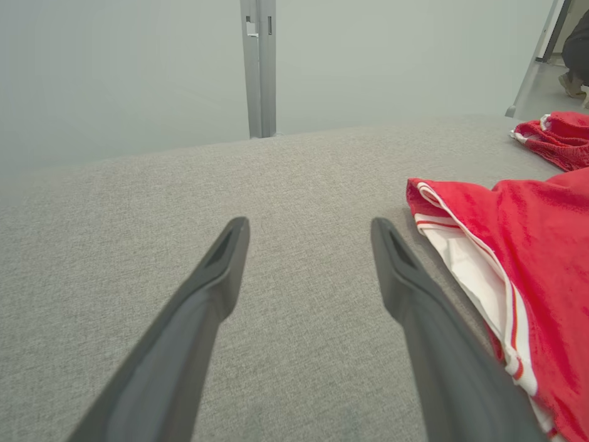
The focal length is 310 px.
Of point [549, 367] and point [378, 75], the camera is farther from point [378, 75].
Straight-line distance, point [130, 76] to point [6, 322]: 0.550 m.
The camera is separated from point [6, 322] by 0.192 m.
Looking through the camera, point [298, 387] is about 0.170 m away.
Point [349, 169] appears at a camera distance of 0.353 m.
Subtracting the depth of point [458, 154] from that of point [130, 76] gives 0.193 m.
